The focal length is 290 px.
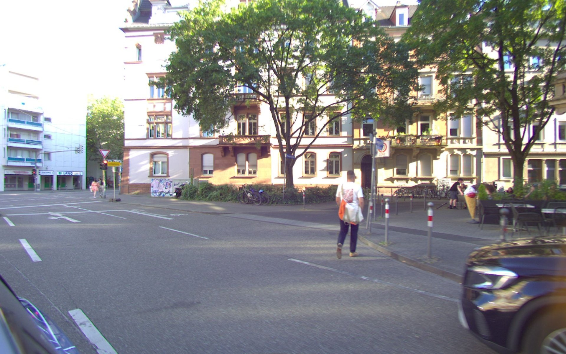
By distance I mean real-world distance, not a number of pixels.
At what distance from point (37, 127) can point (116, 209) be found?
42197mm

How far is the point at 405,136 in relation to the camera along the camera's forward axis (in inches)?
1060

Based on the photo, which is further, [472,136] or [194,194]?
[472,136]

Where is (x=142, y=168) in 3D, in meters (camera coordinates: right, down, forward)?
(-14.16, -0.74, 30.54)

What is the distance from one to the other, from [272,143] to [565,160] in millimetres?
27486

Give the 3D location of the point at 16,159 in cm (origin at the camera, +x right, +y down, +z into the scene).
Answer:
(-3902, -240, 4381)

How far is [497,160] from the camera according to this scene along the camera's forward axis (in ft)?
89.5

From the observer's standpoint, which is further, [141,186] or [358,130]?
[141,186]

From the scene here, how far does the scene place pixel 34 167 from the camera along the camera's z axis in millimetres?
45690

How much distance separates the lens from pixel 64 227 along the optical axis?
9423mm

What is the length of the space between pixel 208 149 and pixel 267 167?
248 inches

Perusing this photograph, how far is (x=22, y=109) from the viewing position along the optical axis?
1750 inches

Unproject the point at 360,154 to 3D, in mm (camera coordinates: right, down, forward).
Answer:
(7895, -1999, 28287)

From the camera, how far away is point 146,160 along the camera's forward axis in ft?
100

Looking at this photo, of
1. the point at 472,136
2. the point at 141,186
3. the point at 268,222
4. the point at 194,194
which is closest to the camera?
the point at 268,222

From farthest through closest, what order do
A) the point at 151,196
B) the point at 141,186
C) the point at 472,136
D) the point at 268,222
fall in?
the point at 141,186
the point at 472,136
the point at 151,196
the point at 268,222

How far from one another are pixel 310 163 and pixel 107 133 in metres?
46.3

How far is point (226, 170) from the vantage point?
2950 centimetres

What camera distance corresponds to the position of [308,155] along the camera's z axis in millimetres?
29534

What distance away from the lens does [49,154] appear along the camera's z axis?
4135cm

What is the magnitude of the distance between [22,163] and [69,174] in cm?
677

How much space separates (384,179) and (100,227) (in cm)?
2454

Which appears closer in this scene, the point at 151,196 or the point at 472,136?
the point at 151,196
